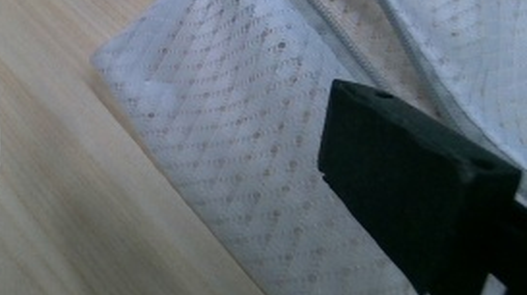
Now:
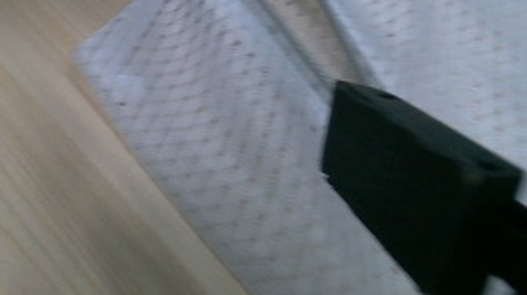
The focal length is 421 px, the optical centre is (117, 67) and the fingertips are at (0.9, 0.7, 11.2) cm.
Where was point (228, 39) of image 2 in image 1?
[271, 40]
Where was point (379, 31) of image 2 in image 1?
[441, 30]
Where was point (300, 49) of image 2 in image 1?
[352, 51]
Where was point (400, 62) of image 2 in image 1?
[469, 65]
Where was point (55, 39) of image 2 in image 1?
[70, 41]
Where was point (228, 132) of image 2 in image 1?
[275, 147]
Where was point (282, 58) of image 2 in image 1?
[334, 62]
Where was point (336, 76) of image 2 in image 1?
[393, 81]
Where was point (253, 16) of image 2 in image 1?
[299, 14]
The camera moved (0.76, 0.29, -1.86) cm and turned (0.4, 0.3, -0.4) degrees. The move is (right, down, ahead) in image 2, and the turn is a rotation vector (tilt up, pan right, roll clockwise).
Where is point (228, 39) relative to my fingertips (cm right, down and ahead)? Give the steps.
In image 1: (271, 40)
Lens distortion: small
Corrected for the turn = (271, 40) rotated by (-0.4, -0.3, 0.4) degrees = (269, 44)
Disparity in x = 269 - 228 = 41 px
Pixels from centre = 269 - 117 = 152 px
Depth = (focal length × move right - pixels from centre × move ahead) / disparity = (421 × 0.76 - 152 × (-1.86)) / 41 = (319.96 - (-282.72)) / 41 = 602.68 / 41 = 14.7 cm
Right of the camera = (x - centre x) × depth / focal length = (228 - 117) × 14.7 / 421 = 3.9 cm
Down from the camera = (y - centre y) × depth / focal length = (39 - 67) × 14.7 / 421 = -1.0 cm
From the fingertips = (right, down, depth) - fingertips = (3.9, -1.0, 14.7) - (0.9, 0.7, 11.2) = (3.0, -1.7, 3.5) cm
Is that point where the fingertips would close? no
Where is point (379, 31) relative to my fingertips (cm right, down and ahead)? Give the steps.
In image 1: (441, 30)
Lens distortion: small
Corrected for the turn = (441, 30) rotated by (-0.4, -0.3, 0.4) degrees = (438, 35)
Disparity in x = 438 - 379 = 59 px
Pixels from centre = 438 - 117 = 321 px
Depth = (focal length × move right - pixels from centre × move ahead) / disparity = (421 × 0.76 - 321 × (-1.86)) / 59 = (319.96 - (-597.06)) / 59 = 917.02 / 59 = 15.5 cm
Right of the camera = (x - centre x) × depth / focal length = (379 - 117) × 15.5 / 421 = 9.6 cm
Down from the camera = (y - centre y) × depth / focal length = (31 - 67) × 15.5 / 421 = -1.3 cm
From the fingertips = (right, down, depth) - fingertips = (9.6, -1.3, 15.5) - (0.9, 0.7, 11.2) = (8.7, -2.0, 4.3) cm
Is that point where the fingertips would close? no
